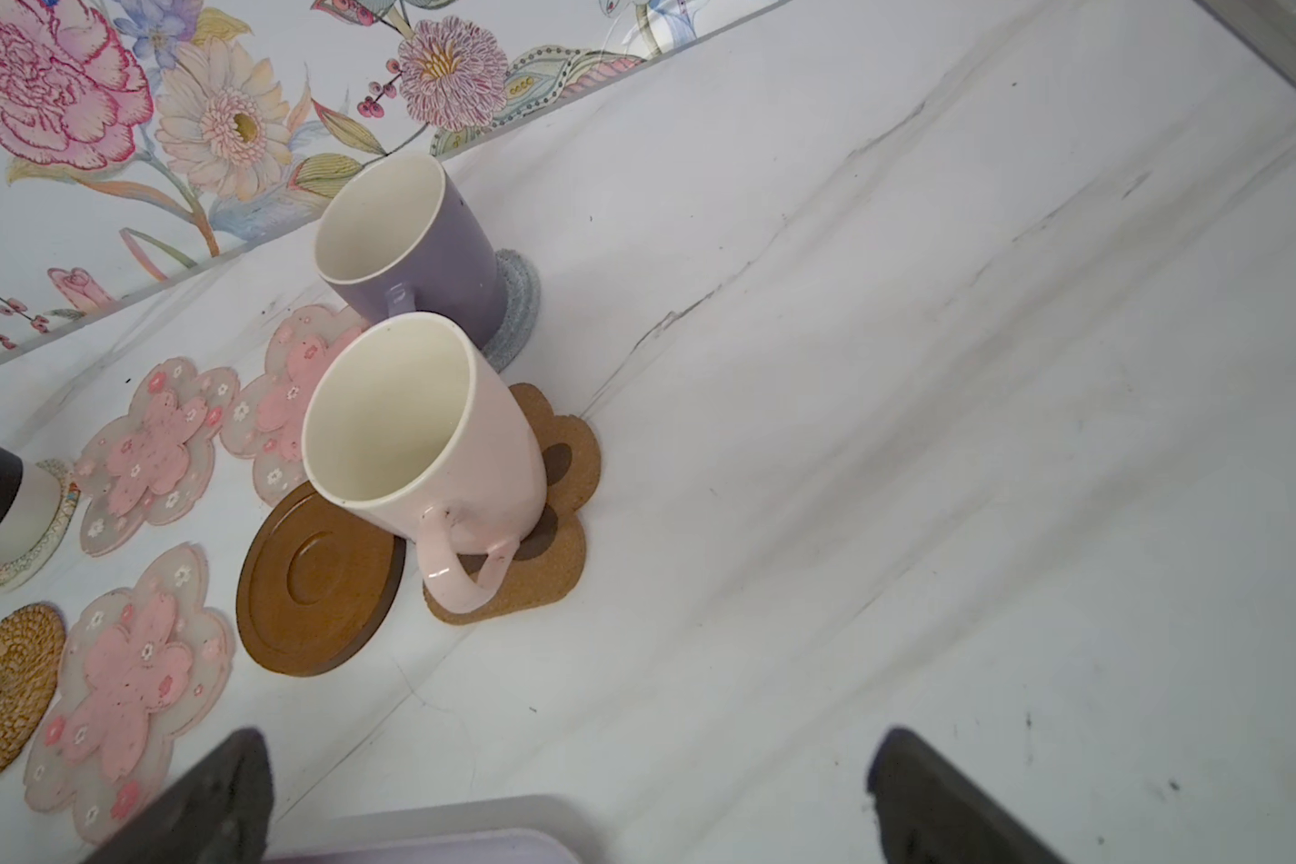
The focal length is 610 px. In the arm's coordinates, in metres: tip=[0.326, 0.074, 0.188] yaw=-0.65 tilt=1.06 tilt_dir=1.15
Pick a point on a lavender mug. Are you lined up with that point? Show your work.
Lavender mug: at (420, 258)
Spot straight below the gripper: (730, 790)
Gap right in the image ≈ -0.108 m
Gap up in the image ≈ 0.220 m
Image right, in the arm's axes = (cos(yaw), sin(yaw)) = (cos(-0.65), sin(-0.65)) = (0.796, -0.605)
Image up, in the arm's axes = (-sin(yaw), cos(yaw)) = (0.605, 0.796)
Move = gap right × image right + gap up × image up = -0.108 × (0.796, -0.605) + 0.220 × (0.605, 0.796) = (0.047, 0.240) m
New position = tip + move = (0.326, 0.074) + (0.047, 0.240) = (0.373, 0.314) m
Length of the move = √(0.047² + 0.240²) = 0.245 m
Lined up (within 0.02 m)? 0.245 ≥ 0.02, so no
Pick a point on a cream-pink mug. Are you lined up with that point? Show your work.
Cream-pink mug: at (383, 413)
Spot straight below the gripper: (730, 790)
Gap right in the image ≈ -0.121 m
Gap up in the image ≈ 0.139 m
Image right, in the arm's axes = (cos(yaw), sin(yaw)) = (cos(-0.65), sin(-0.65)) = (0.796, -0.605)
Image up, in the arm's axes = (-sin(yaw), cos(yaw)) = (0.605, 0.796)
Move = gap right × image right + gap up × image up = -0.121 × (0.796, -0.605) + 0.139 × (0.605, 0.796) = (-0.012, 0.184) m
New position = tip + move = (0.326, 0.074) + (-0.012, 0.184) = (0.314, 0.258) m
Length of the move = √((-0.012)² + 0.184²) = 0.184 m
Lined up (within 0.02 m)? 0.184 ≥ 0.02, so no
